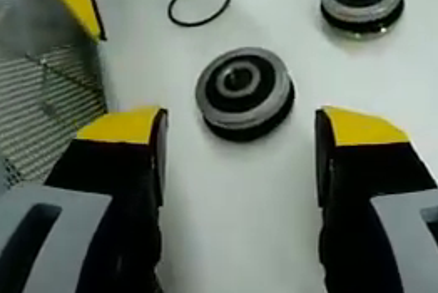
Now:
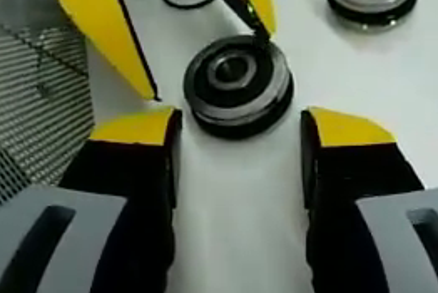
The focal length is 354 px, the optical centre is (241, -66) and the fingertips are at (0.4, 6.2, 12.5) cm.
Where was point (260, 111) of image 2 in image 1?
[264, 116]
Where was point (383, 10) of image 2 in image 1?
[373, 20]
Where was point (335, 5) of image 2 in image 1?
[328, 17]
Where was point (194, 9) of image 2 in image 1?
[200, 25]
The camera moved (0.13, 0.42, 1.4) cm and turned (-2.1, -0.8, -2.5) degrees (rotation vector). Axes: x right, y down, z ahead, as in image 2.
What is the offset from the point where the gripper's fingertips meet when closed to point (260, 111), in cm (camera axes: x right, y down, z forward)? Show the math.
Match in image 1: (264, 116)
Lens distortion: too large to triangulate
Depth ≈ 11.4 cm
Right of the camera ≈ 0.7 cm
Down from the camera ≈ 6.3 cm
From the fingertips = (right, down, depth) - fingertips = (0.7, 6.3, 11.4) - (0.4, 6.2, 12.5) = (0.3, 0.1, -1.1) cm
Would closing now pinch that exact spot? yes
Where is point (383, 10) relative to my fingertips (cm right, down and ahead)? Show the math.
Match in image 1: (373, 20)
Lens distortion: too large to triangulate
Depth ≈ 14.1 cm
Right of the camera ≈ 6.1 cm
Down from the camera ≈ 3.3 cm
From the fingertips = (right, down, depth) - fingertips = (6.1, 3.3, 14.1) - (0.4, 6.2, 12.5) = (5.7, -2.9, 1.6) cm
Would closing now pinch that exact spot? no
